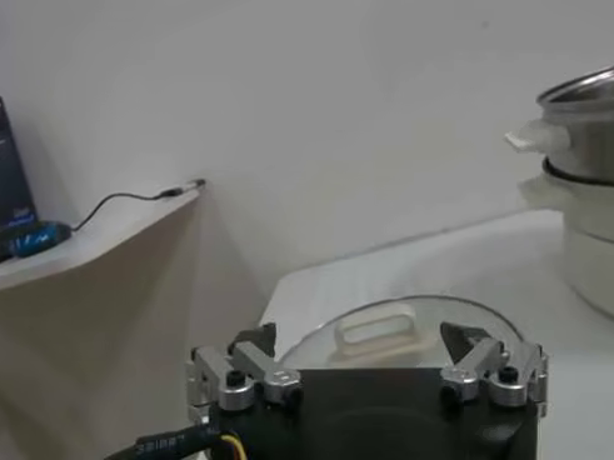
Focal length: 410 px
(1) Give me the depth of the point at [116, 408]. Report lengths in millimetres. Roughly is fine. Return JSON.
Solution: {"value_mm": 976}
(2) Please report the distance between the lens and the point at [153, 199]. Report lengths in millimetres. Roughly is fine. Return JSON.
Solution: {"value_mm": 709}
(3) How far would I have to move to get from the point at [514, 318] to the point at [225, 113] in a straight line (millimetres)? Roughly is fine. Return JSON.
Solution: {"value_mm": 568}
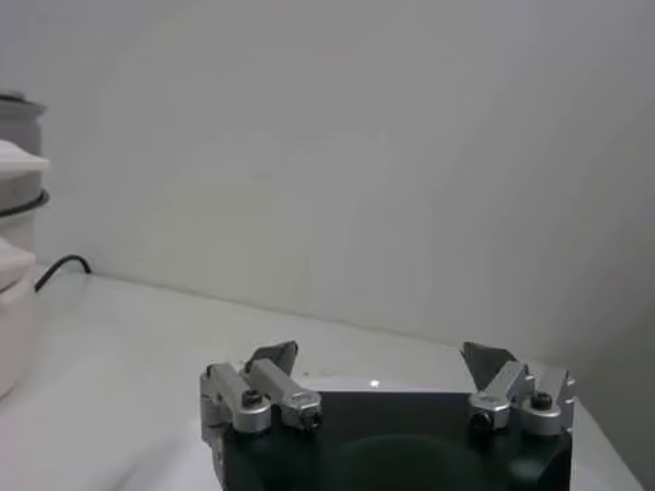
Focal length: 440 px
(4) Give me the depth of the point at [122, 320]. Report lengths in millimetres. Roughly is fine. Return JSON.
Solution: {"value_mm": 507}
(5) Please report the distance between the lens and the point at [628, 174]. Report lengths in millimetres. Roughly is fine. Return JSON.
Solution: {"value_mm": 472}
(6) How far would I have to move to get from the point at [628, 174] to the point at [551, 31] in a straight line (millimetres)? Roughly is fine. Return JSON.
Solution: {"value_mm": 183}
